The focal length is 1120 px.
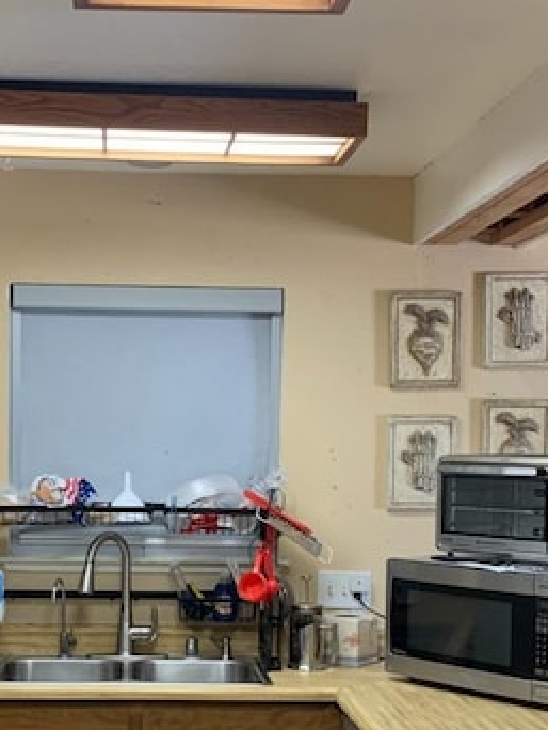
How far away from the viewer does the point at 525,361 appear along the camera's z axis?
12.3 feet

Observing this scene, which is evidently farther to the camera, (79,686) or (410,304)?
(410,304)

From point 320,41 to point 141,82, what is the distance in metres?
0.49

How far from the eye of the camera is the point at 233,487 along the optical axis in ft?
11.5

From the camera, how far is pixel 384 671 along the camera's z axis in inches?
126

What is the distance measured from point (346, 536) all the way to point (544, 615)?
102 centimetres

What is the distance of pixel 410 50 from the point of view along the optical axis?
8.45ft

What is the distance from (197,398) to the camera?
366 cm

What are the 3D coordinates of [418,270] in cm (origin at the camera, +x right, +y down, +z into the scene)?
(46, -29, 375)

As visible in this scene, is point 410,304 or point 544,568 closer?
point 544,568

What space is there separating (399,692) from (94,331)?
1504 mm

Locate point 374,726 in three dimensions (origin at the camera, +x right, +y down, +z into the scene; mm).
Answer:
(234, 841, 2552)

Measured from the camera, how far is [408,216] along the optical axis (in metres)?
3.76

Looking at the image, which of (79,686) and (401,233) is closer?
(79,686)

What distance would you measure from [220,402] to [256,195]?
2.18ft

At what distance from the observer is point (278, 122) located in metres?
2.82

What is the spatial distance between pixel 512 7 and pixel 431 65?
34 cm

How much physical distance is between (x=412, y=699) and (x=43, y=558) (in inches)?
49.9

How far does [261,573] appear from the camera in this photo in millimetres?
3363

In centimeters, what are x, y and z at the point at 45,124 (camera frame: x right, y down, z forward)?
(-57, -58, 283)

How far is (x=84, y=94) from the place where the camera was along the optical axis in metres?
2.78
